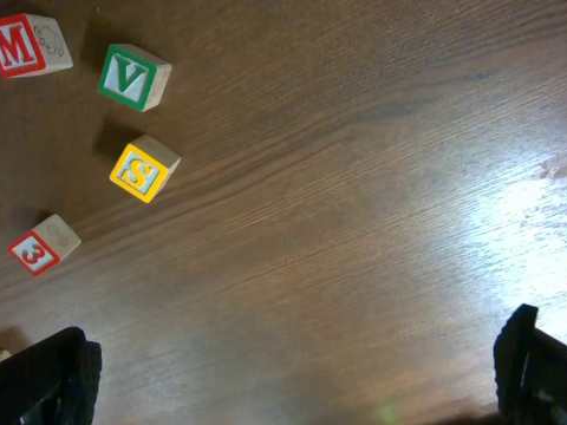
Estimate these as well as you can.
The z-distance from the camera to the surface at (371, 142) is 10.6 in.
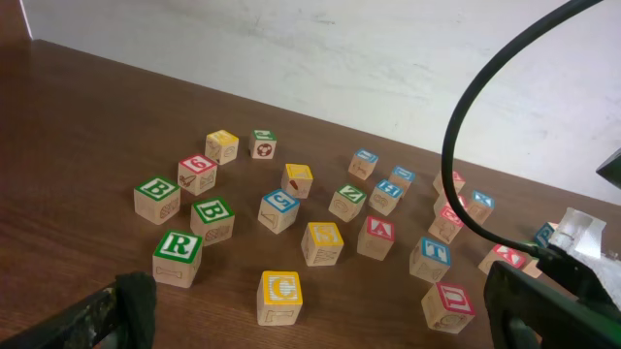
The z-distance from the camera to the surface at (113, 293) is 2.9 in.
